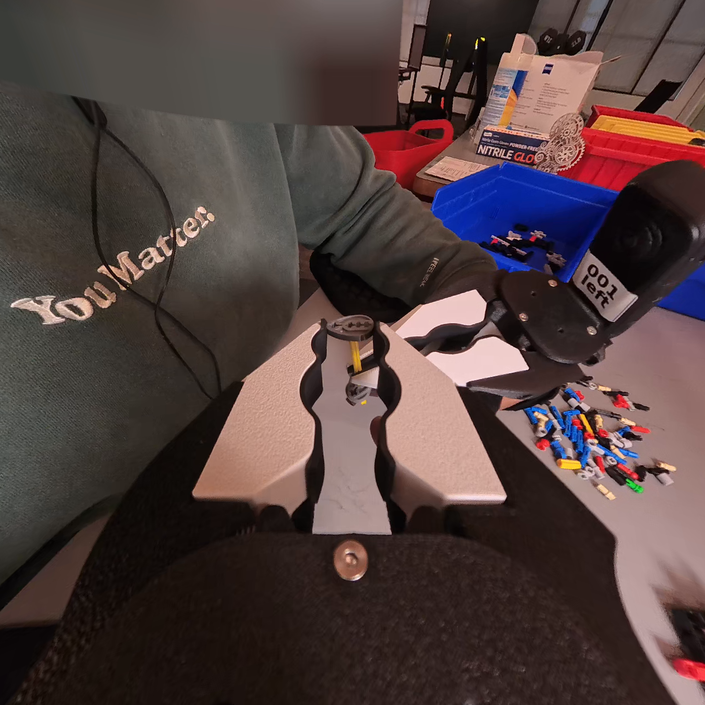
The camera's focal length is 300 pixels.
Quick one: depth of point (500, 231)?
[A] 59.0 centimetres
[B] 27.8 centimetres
A
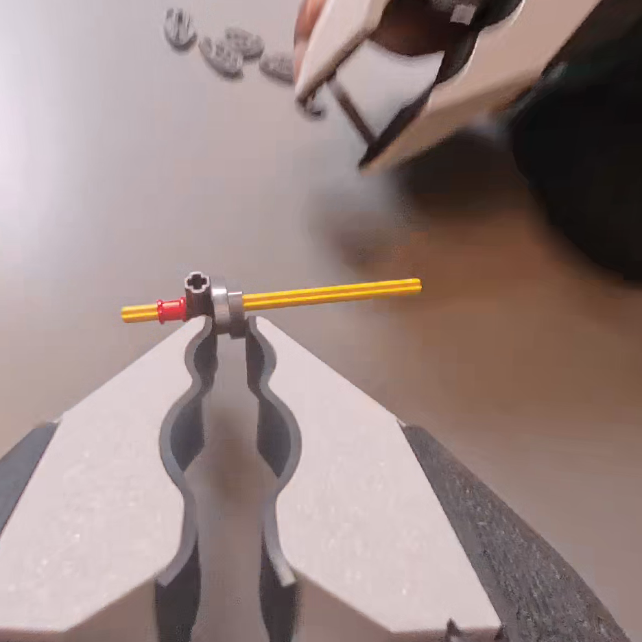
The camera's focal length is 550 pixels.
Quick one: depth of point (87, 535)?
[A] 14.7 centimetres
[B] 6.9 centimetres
B
